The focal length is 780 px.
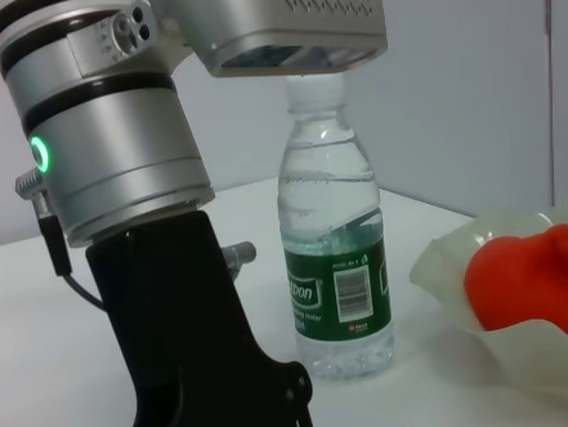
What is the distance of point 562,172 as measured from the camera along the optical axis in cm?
60.0

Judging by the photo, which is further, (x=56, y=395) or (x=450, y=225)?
(x=450, y=225)

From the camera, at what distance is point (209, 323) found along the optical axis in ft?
0.881

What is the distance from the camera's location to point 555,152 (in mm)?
602

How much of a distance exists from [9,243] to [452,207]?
0.465 m

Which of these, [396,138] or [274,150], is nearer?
[396,138]

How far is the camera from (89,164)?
10.47 inches

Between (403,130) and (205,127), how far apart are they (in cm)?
24.6

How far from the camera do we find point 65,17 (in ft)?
0.865

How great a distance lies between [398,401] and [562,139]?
0.271 m

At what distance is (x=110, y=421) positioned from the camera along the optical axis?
1.503 ft

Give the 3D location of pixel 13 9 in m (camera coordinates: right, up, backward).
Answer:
(-0.088, 0.066, -0.265)

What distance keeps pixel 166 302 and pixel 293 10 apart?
104 mm

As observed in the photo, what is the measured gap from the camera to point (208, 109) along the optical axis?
0.903 m

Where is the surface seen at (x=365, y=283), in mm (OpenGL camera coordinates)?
(46, -40, -441)

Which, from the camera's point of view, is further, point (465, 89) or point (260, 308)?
point (465, 89)

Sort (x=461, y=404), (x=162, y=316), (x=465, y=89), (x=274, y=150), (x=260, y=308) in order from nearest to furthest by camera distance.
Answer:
(x=162, y=316) < (x=461, y=404) < (x=260, y=308) < (x=465, y=89) < (x=274, y=150)

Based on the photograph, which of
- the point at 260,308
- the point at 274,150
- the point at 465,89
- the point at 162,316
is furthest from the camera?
the point at 274,150

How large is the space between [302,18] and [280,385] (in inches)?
5.03

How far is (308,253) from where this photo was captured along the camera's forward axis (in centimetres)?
43.7

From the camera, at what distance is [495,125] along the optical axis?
65.6 centimetres

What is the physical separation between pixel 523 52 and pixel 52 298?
43.0cm

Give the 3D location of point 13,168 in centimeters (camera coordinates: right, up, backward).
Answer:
(-28.0, 4.6, -83.3)
